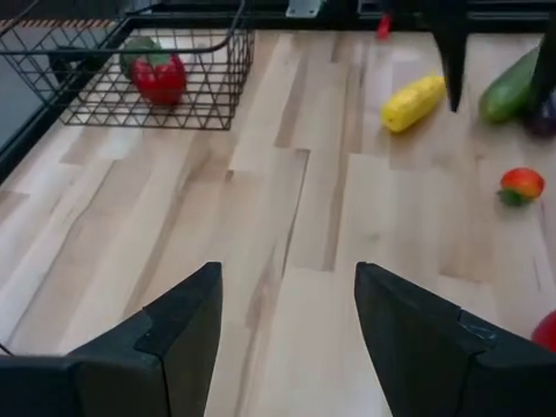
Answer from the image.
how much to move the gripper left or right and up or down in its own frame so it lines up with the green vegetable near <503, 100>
right 0.258 m and up 0.032 m
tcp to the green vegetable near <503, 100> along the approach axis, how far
0.326 m
